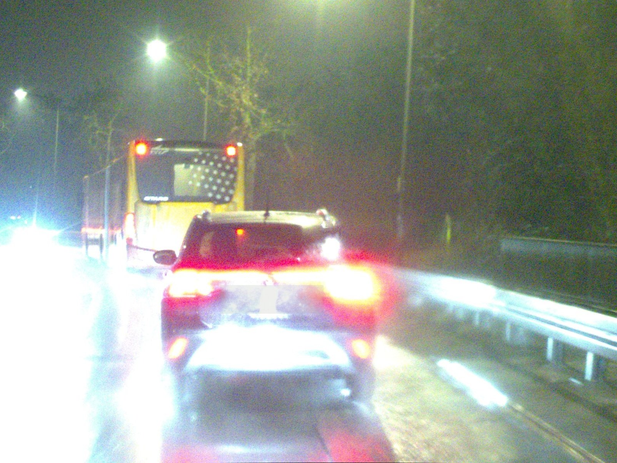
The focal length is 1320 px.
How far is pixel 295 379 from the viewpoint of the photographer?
9.62 meters

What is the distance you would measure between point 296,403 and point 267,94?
98.5ft

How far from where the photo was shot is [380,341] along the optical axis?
9.66m

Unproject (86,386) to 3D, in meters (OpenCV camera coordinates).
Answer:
(-1.92, 1.33, 11.47)

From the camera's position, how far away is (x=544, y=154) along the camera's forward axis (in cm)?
2866

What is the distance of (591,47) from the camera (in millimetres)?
19653

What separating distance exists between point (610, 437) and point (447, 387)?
2.96 metres

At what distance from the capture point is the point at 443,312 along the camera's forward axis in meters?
17.4

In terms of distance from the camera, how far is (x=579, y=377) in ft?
36.6

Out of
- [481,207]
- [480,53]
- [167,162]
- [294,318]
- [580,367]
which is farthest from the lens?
[481,207]

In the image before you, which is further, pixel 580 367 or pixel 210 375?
pixel 580 367

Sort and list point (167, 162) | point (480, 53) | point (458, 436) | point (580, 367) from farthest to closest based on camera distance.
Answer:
point (167, 162)
point (480, 53)
point (580, 367)
point (458, 436)

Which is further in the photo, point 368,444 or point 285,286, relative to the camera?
point 285,286

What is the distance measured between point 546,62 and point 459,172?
562cm

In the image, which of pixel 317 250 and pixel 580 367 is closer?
pixel 317 250

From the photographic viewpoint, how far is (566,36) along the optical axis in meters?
21.1

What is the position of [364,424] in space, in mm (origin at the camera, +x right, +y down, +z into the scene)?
(415, 1418, 9772)

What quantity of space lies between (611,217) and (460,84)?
562 cm

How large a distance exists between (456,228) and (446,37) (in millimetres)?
6064

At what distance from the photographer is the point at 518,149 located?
2754cm

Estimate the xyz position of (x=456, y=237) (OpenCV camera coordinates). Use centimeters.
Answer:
(353, 13, 3150)

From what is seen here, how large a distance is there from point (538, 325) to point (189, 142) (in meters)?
16.3

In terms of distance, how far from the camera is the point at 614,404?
992 centimetres
